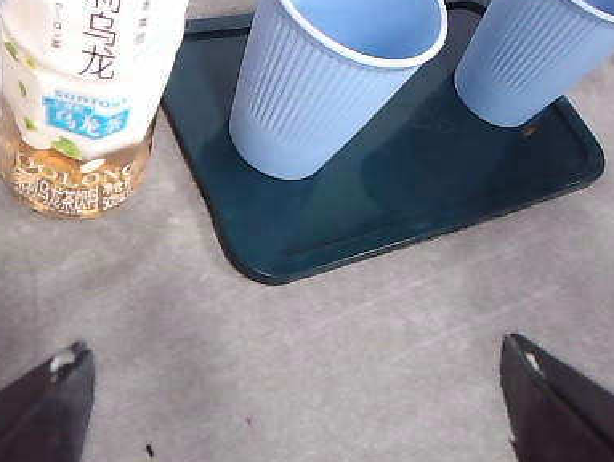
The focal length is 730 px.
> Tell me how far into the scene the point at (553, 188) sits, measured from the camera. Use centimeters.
43.5 cm
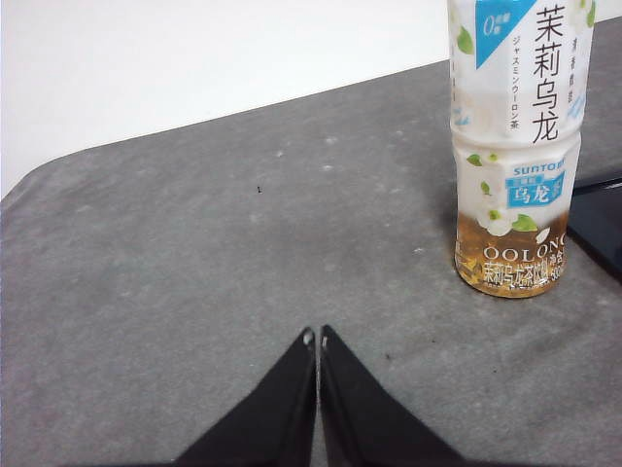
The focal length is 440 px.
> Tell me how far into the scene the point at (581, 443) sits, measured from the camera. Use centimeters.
19.5 cm
